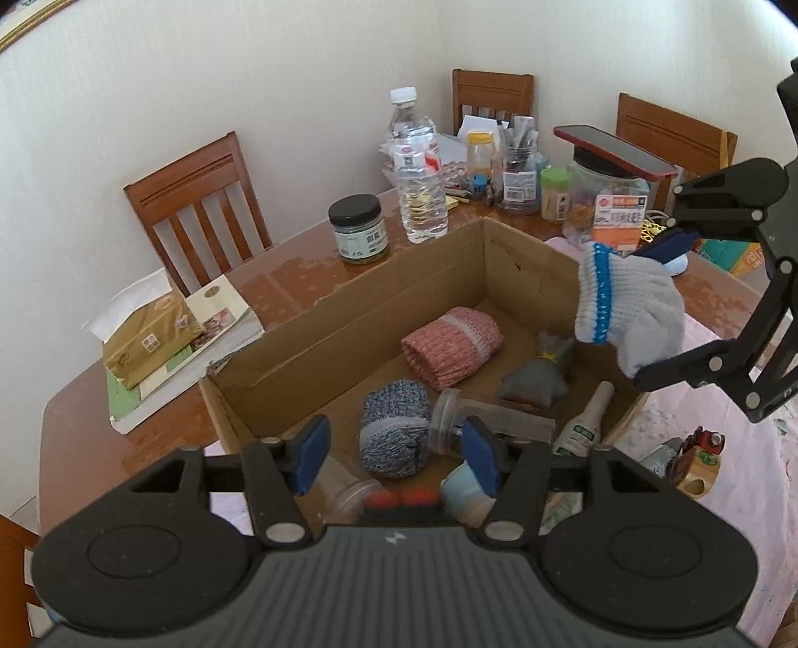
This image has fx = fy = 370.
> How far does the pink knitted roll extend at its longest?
approx. 0.089 metres
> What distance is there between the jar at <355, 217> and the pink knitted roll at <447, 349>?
approx. 0.228 metres
